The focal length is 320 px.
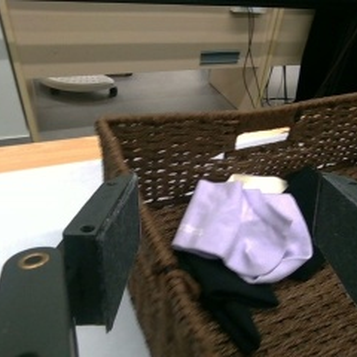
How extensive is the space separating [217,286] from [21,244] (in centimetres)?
20.6

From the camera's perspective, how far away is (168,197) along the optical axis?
37.5 centimetres

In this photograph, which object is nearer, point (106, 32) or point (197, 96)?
point (106, 32)

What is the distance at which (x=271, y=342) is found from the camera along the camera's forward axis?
26.1 centimetres

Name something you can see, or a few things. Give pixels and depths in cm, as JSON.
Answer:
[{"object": "black cloth", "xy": [229, 293], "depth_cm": 26.1}, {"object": "lilac cloth", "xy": [252, 226], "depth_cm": 31.2}, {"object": "brown wicker basket", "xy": [341, 127], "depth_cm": 41.7}]

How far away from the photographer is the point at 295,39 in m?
1.654

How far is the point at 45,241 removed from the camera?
1.117ft

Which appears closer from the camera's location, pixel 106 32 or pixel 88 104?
pixel 106 32

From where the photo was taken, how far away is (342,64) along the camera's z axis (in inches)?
56.26

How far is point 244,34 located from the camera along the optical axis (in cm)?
155.1

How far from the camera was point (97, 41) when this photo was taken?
4.485ft

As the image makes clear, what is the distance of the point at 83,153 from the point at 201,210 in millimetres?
240

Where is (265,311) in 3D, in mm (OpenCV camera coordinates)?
(77, 118, 281)

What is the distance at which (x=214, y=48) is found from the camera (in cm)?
155.0

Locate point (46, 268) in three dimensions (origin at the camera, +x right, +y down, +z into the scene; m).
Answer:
(-0.026, 0.018, 0.065)

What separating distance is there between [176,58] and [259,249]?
1378 mm

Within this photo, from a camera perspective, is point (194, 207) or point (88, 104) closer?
point (194, 207)

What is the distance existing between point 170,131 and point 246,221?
11.6cm
